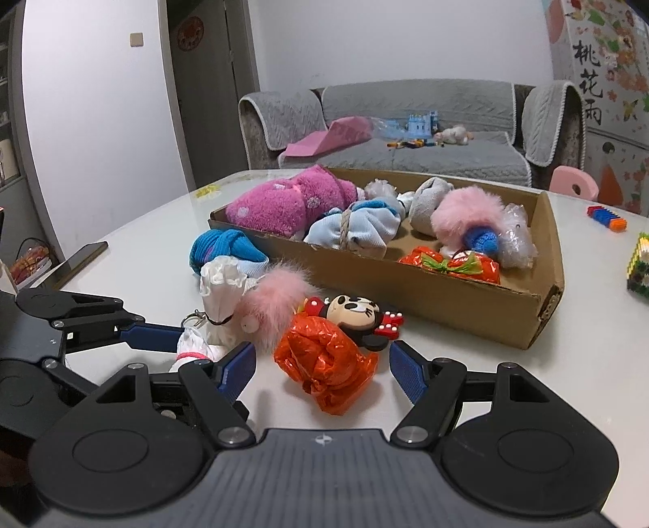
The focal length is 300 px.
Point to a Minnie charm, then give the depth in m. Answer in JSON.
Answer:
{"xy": [353, 314], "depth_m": 0.175}

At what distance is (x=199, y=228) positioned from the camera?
0.434 metres

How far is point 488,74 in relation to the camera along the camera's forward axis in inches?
47.73

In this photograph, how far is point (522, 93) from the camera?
109.8cm

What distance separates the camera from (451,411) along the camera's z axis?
7.0 cm

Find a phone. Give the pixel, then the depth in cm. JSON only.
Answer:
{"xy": [79, 260], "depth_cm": 39.0}

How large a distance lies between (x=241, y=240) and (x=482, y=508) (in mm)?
247

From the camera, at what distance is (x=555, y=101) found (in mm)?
678

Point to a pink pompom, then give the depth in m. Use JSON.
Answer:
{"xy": [467, 213], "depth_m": 0.223}

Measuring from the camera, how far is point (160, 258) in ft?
1.179

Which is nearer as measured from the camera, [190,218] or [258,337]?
[258,337]

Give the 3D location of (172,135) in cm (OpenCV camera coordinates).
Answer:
(-84.3, -79.1, 139.0)

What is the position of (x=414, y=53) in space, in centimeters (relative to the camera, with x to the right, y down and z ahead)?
(52.7, -130.5, 134.1)

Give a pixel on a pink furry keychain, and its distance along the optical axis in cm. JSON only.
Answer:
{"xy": [270, 302], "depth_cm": 18.8}

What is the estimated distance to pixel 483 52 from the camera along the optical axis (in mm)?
1151

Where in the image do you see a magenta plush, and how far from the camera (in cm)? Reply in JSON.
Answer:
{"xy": [288, 200], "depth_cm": 27.6}

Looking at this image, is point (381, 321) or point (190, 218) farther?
point (190, 218)

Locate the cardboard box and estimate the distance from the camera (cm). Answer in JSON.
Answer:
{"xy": [426, 290], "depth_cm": 17.5}

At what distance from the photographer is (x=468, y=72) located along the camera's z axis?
49.85 inches

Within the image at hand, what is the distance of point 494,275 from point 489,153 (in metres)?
1.148

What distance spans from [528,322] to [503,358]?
3.1cm

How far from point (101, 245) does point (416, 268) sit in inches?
20.52

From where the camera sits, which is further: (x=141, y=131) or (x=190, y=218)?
(x=141, y=131)
